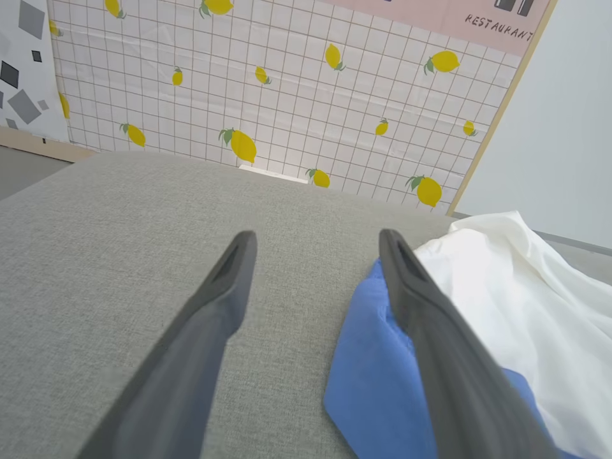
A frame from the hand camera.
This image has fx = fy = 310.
Could you work out the distance between point (x=287, y=187) and point (x=563, y=357)? Report lengths in mm. Roughly is fine.
Answer:
339 mm.
What is the direct line distance between the lemon-patterned tiled panel seen at (x=280, y=83) and point (x=186, y=149)? Report lengths in mm. Roughly is fine.
Answer:
357 mm.
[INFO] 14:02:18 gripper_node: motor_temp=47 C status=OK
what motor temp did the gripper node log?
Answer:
47 C
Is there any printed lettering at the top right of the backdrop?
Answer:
Yes, there is
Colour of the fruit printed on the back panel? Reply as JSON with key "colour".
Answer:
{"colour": "yellow"}
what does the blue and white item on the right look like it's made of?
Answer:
Soft fabric
